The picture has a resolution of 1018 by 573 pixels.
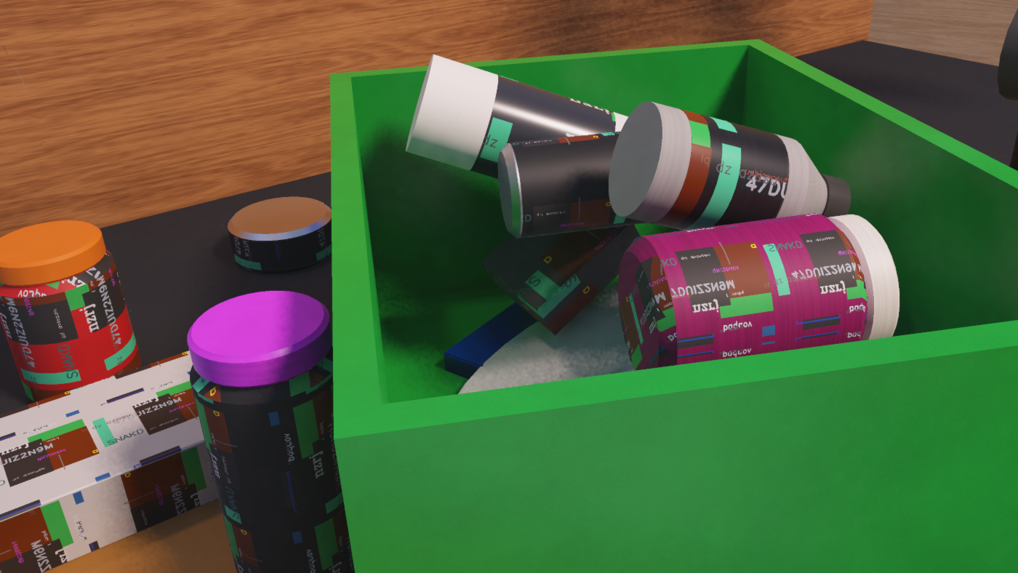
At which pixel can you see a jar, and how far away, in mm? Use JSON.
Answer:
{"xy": [755, 289], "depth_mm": 373}

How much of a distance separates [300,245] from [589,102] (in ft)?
0.845

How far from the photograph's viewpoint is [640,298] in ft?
1.285

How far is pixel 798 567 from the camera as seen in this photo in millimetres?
300

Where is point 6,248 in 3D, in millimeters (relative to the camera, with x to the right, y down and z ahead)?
(-299, -23, 534)

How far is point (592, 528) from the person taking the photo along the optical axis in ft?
0.902

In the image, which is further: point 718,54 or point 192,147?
point 192,147

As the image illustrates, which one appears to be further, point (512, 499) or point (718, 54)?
point (718, 54)

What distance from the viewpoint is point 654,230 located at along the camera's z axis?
674mm

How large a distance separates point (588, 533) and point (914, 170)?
283 millimetres

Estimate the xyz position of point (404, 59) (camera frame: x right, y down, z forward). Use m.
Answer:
(-0.108, -0.235, 0.925)

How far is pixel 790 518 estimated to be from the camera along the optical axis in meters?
0.288

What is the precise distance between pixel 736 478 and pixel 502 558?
7.6 centimetres

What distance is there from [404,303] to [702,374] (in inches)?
16.33

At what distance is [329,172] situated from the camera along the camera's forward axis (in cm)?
92.2

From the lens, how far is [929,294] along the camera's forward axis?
0.448m

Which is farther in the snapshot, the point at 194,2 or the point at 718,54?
the point at 194,2

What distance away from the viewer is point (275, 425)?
0.365 metres
